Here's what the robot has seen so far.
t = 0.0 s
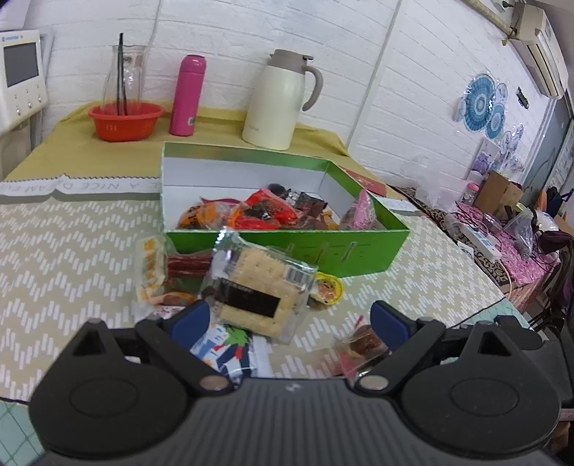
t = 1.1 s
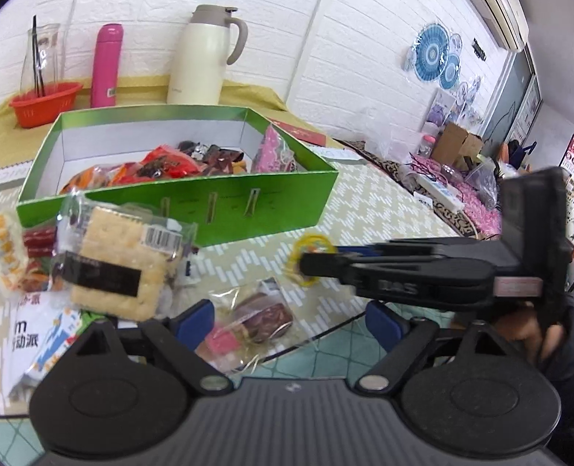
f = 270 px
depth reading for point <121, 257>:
132 millimeters
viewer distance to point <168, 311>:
153 millimeters
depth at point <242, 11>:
529 millimeters
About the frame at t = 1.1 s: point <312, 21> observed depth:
631 millimeters
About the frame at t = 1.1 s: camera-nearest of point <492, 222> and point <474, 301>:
point <474, 301>
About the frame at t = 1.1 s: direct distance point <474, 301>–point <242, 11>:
775 millimeters
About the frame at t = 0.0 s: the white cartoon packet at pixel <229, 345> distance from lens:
171 millimeters
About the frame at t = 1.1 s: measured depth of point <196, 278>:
198 millimeters
